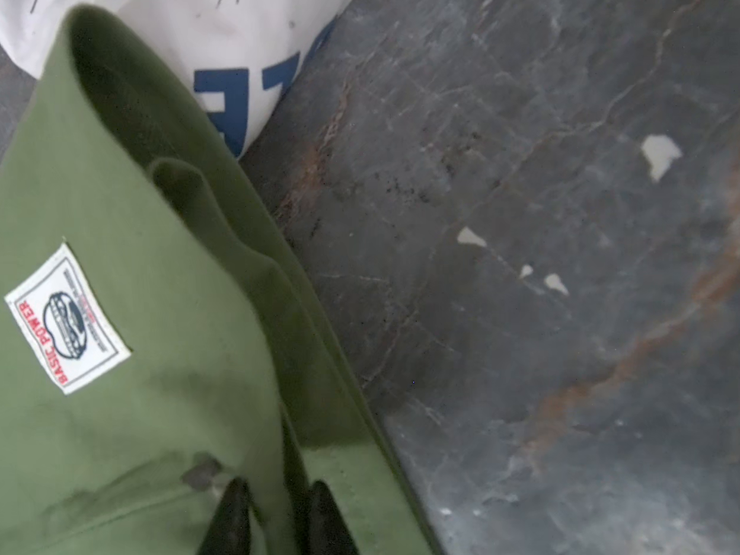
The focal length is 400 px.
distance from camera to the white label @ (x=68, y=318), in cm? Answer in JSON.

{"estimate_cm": 11.6}

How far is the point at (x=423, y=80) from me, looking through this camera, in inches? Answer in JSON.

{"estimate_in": 5.2}

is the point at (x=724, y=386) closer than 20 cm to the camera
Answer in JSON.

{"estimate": true}

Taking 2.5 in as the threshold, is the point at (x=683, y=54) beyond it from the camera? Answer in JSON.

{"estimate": true}

